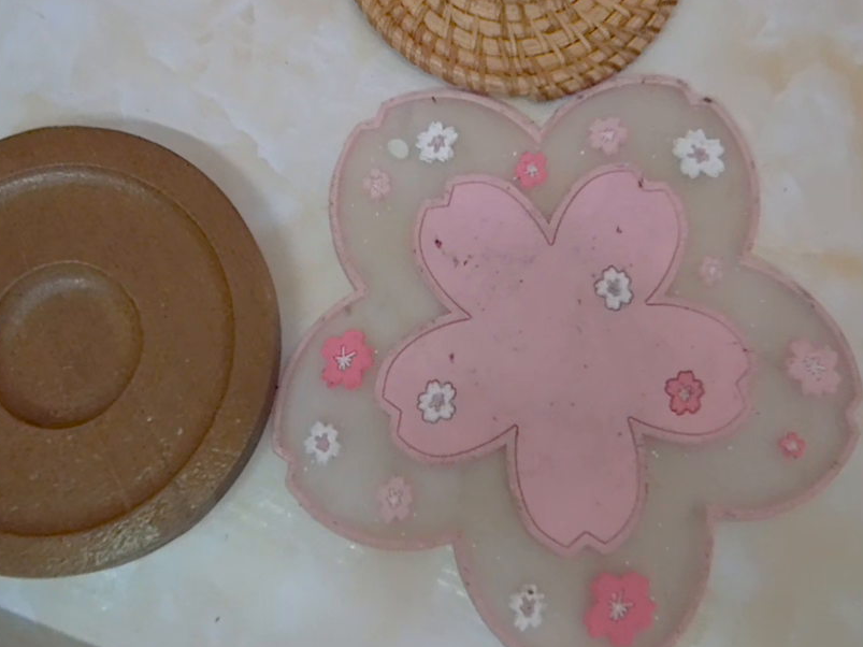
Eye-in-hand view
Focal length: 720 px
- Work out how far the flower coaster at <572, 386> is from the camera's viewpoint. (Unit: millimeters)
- 195 millimeters.
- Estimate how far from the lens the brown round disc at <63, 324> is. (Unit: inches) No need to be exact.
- It's 8 inches away.
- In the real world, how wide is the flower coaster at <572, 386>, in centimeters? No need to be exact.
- Around 15 centimeters, I'd say.
